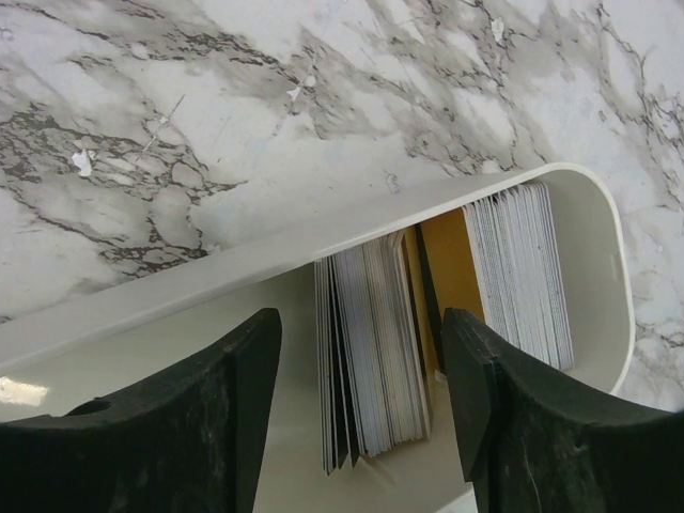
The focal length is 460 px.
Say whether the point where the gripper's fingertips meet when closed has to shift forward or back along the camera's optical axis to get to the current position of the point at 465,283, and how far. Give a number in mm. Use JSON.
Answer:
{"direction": "forward", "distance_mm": 31}

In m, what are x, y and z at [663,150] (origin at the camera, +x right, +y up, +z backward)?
(0.218, 0.072, -0.294)

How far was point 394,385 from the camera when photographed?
17.6 cm

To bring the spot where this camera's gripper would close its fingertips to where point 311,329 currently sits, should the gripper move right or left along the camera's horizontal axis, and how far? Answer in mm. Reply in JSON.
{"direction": "left", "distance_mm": 20}

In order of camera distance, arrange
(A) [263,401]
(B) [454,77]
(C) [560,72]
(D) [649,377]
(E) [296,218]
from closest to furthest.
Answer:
1. (A) [263,401]
2. (E) [296,218]
3. (B) [454,77]
4. (C) [560,72]
5. (D) [649,377]

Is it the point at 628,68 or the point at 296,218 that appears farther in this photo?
the point at 628,68

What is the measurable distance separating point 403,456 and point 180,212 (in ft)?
0.427

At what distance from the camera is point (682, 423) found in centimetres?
3.6

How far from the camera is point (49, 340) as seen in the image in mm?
115

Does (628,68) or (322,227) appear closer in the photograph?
(322,227)

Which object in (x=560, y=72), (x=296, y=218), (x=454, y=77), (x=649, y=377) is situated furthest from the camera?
(x=649, y=377)

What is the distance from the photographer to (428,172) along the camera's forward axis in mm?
229

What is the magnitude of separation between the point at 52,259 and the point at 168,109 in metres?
0.069

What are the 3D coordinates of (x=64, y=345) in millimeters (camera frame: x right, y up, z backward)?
(-62, -20, -109)

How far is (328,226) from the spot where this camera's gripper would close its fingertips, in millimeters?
45

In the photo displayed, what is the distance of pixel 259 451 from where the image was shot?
121 millimetres

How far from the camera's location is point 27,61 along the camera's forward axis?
0.552ft

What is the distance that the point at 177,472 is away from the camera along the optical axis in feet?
0.244

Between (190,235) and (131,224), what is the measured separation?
0.84 inches

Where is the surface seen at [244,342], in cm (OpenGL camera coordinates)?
(-2.3, -2.0, -11.1)

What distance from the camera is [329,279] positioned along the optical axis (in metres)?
0.166

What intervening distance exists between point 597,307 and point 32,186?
221mm

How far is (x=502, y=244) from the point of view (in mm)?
179

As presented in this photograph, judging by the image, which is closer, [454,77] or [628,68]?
[454,77]

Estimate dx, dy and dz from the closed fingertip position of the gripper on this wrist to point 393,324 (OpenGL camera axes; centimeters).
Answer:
(1.3, -0.6, -2.6)

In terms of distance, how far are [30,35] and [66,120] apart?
0.095 ft

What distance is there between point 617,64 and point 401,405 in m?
0.249
